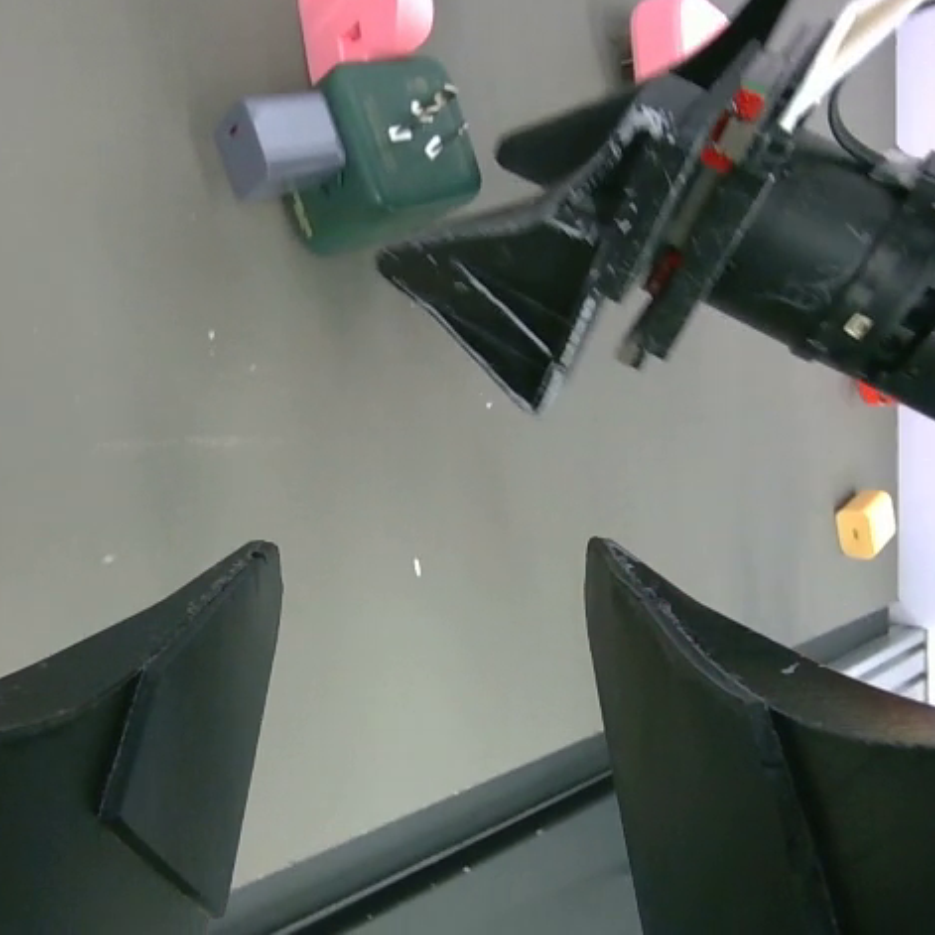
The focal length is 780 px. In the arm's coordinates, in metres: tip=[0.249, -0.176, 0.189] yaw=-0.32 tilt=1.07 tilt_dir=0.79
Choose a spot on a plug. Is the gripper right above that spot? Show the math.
Plug: pixel (272, 143)
Spot straight below the gripper: (136, 523)
Gap right in the picture ≈ 0.024 m
Gap up in the picture ≈ 0.128 m
Picture right, in the arm's axes = (cos(yaw), sin(yaw)) = (cos(-0.32), sin(-0.32)) = (0.949, -0.315)
Picture up, in the arm's axes = (-sin(yaw), cos(yaw)) = (0.315, 0.949)
Move = gap right · picture right + gap up · picture up = 0.024 · (0.949, -0.315) + 0.128 · (0.315, 0.949) = (0.063, 0.114) m
New position = tip + move = (0.249, -0.176) + (0.063, 0.114) = (0.312, -0.062) m
Length of the move = √(0.063² + 0.114²) = 0.130 m
Lined up (within 0.02 m)? 0.130 ≥ 0.02, so no
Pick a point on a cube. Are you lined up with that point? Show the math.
Cube: pixel (386, 153)
Spot straight below the gripper: (136, 523)
Gap right in the picture ≈ 0.065 m
Gap up in the picture ≈ 0.132 m
Picture right, in the arm's axes = (cos(yaw), sin(yaw)) = (cos(-0.32), sin(-0.32)) = (0.949, -0.315)
Picture up, in the arm's axes = (-sin(yaw), cos(yaw)) = (0.315, 0.949)
Move = gap right · picture right + gap up · picture up = 0.065 · (0.949, -0.315) + 0.132 · (0.315, 0.949) = (0.103, 0.105) m
New position = tip + move = (0.249, -0.176) + (0.103, 0.105) = (0.352, -0.071) m
Length of the move = √(0.103² + 0.105²) = 0.147 m
Lined up (within 0.02 m)? 0.147 ≥ 0.02, so no
